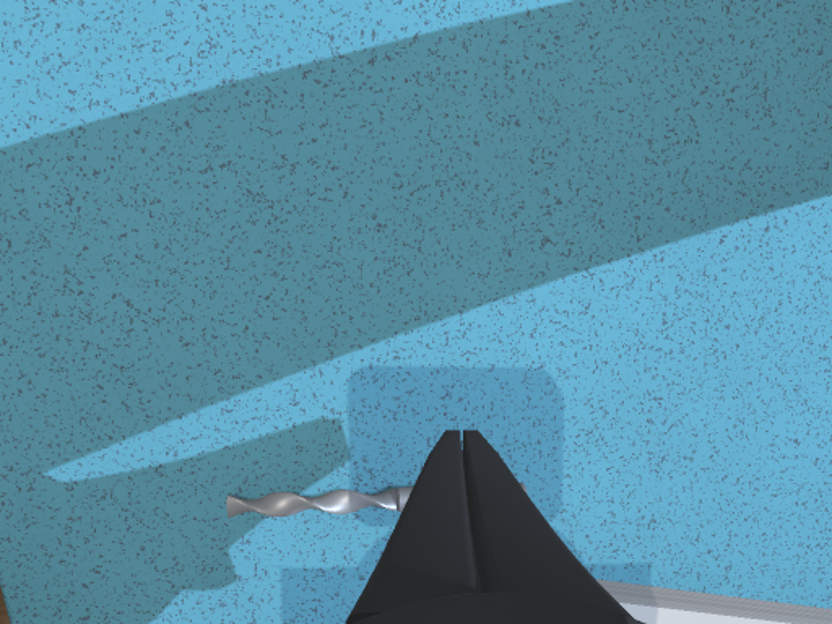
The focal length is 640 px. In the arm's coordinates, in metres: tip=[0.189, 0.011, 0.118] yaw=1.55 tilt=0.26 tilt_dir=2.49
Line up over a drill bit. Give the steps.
Drill bit: pixel (320, 502)
Where the gripper would land: (437, 408)
Offset right in the picture ≈ -0.035 m
Offset up in the picture ≈ -0.026 m
Picture right, in the arm's axes = (cos(yaw), sin(yaw)) = (cos(1.55), sin(1.55)) = (0.021, 1.000)
Picture up, in the arm's axes = (-sin(yaw), cos(yaw)) = (-1.000, 0.021)
Move = offset right × picture right + offset up × picture up = -0.035 × (0.021, 1.000) + (-0.026) × (-1.000, 0.021) = (0.025, -0.036) m
Goal = tip + move = (0.189, 0.011) + (0.025, -0.036) = (0.214, -0.025) m
Length of the move = √(0.025² + (-0.036)²) = 0.044 m
Lined up before the move (within 0.02 m)? 0.044 ≥ 0.02, so no
